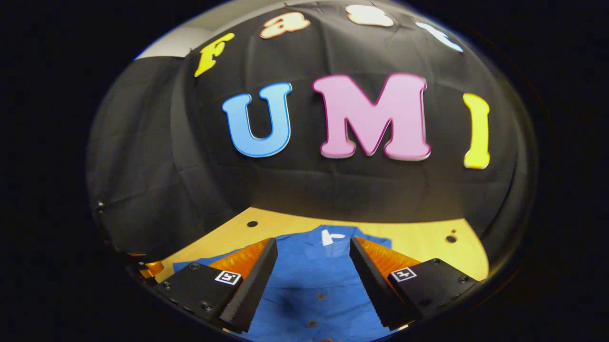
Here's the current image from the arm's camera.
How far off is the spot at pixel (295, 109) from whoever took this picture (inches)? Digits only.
19.8
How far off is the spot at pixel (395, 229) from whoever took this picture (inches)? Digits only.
21.0
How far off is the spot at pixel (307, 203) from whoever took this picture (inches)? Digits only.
26.5
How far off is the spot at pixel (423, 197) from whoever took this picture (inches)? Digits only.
18.4
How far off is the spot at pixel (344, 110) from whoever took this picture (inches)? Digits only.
17.8
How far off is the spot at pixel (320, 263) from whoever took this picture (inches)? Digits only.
15.9
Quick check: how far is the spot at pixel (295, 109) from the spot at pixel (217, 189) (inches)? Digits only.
28.6
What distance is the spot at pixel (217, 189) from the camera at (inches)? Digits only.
33.1
